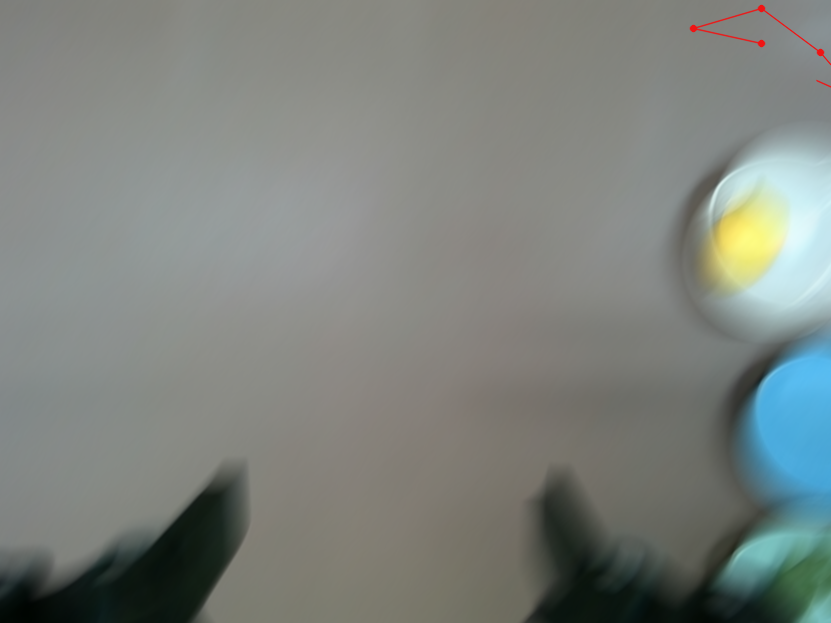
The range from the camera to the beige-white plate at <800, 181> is 0.550 metres.
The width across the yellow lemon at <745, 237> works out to 0.069 metres.
